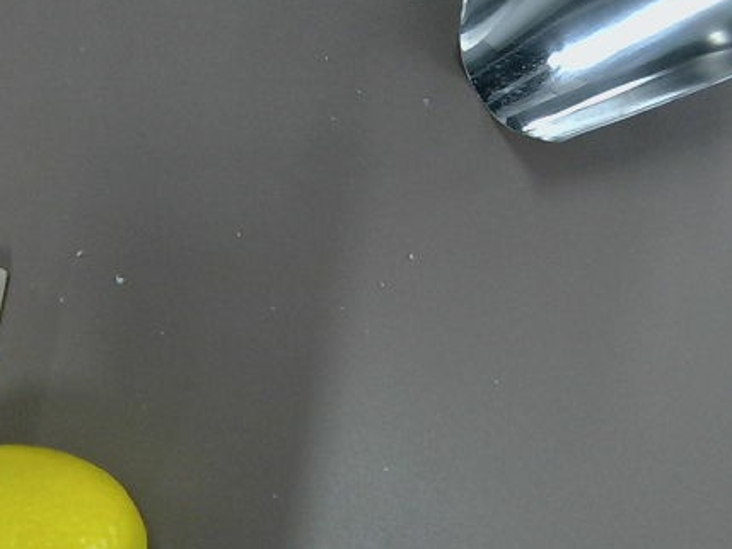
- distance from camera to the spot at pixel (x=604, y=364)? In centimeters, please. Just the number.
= 31.9
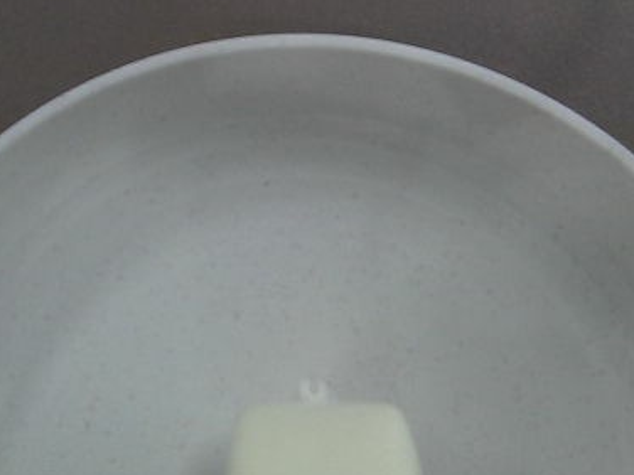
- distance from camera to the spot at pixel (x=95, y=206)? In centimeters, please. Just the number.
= 17.3
